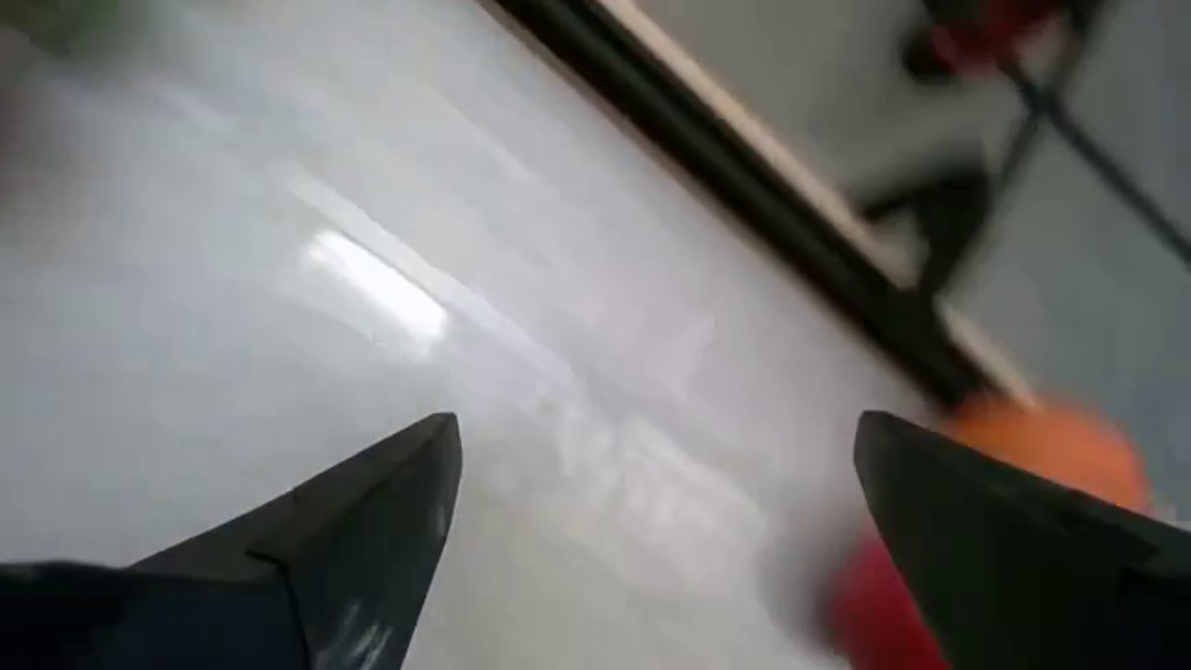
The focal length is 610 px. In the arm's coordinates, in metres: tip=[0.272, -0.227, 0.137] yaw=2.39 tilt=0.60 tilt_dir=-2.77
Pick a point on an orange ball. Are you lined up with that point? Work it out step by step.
Orange ball: at (1052, 440)
Spot straight below the gripper: (527, 442)
Error right in the image ≈ 0.212 m
Error up in the image ≈ 0.001 m
Image right, in the arm's axes = (cos(yaw), sin(yaw)) = (cos(2.39), sin(2.39)) = (-0.731, 0.683)
Image up, in the arm's axes = (-sin(yaw), cos(yaw)) = (-0.683, -0.731)
Move = error right × image right + error up × image up = 0.212 × (-0.731, 0.683) + 0.001 × (-0.683, -0.731) = (-0.156, 0.144) m
Goal = tip + move = (0.272, -0.227) + (-0.156, 0.144) = (0.116, -0.083) m
Length of the move = √((-0.156)² + 0.144²) = 0.212 m
Lined up (within 0.02 m)? 0.212 ≥ 0.02, so no
